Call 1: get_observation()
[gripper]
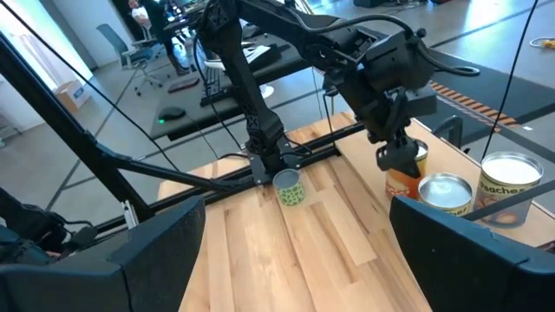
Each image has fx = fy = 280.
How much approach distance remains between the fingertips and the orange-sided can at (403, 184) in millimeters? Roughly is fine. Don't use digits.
Three hundred thirty-nine millimetres
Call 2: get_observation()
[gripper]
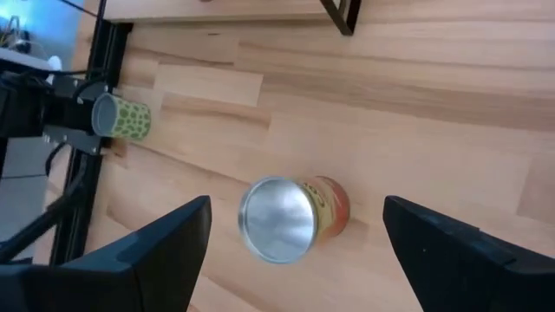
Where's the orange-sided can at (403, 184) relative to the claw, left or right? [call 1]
Right
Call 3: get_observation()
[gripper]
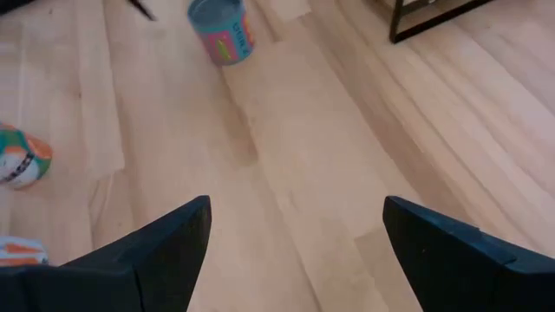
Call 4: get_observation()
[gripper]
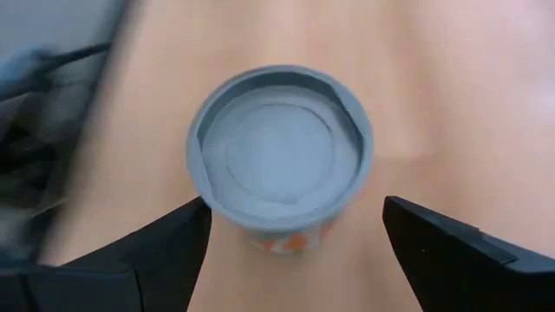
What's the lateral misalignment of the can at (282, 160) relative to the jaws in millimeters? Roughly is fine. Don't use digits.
Left by eight millimetres
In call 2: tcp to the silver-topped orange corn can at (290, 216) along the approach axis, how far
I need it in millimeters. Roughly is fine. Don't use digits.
Eighty-nine millimetres
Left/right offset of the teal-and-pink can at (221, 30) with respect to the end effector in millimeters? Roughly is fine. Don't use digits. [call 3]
Left by sixty-seven millimetres
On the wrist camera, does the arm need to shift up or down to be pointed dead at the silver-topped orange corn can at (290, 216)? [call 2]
Down
